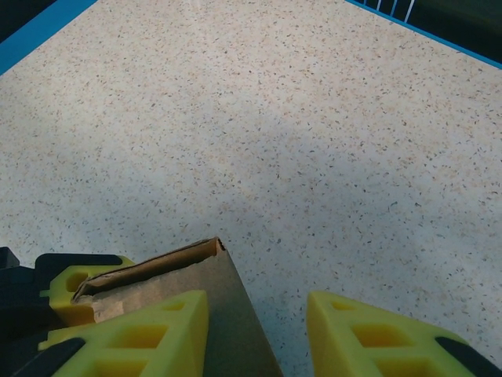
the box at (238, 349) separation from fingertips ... 1.5 centimeters
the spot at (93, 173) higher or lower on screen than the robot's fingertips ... higher
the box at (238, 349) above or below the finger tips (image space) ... below
